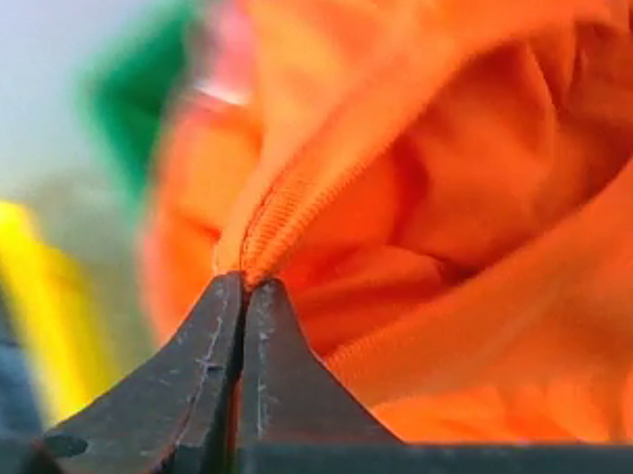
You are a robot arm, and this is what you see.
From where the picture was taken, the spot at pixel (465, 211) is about 9.4 in away.
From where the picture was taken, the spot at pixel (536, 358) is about 11.1 in away.
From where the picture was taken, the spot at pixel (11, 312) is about 17.8 in away.
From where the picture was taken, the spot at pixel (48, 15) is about 15.8 in away.
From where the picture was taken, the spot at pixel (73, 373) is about 15.5 in away.
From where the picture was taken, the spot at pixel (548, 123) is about 9.9 in away.
